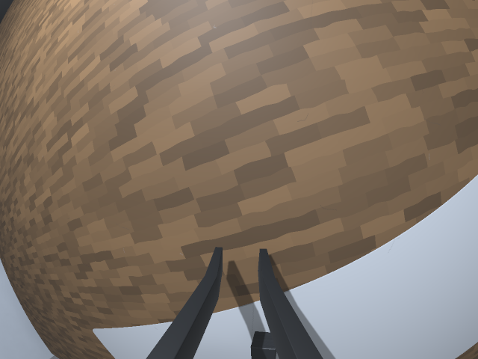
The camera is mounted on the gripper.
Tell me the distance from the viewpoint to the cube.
12.4 cm
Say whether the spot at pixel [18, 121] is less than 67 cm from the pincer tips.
yes
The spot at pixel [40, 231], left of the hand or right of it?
left
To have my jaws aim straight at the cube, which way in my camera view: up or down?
down
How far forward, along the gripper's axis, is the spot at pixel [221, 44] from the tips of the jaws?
2.8 cm
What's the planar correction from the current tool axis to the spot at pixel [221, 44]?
1.3 cm to the left, then 13.7 cm up
